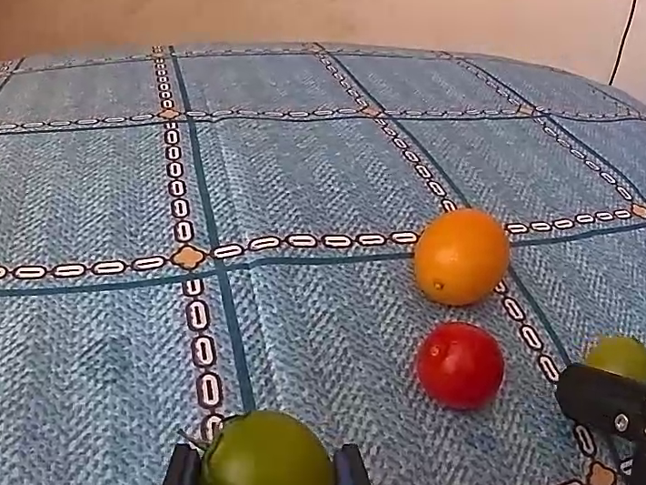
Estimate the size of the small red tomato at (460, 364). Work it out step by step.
Actual size: about 2.7 cm
Edges: (441, 403), (478, 328)
Size in the image = sqrt((478 - 441)^2 + (403 - 328)^2) = 84 px
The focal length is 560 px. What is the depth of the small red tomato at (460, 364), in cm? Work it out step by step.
Depth = focal length * actual size / size in the image = 560 * 2.7 / 84 = 18.0 cm
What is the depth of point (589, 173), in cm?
28.9
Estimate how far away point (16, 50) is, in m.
0.897
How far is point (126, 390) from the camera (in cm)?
17.3
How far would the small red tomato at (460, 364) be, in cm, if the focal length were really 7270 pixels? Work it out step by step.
Depth = focal length * actual size / size in the image = 7270 * 2.7 / 84 = 233.7 cm
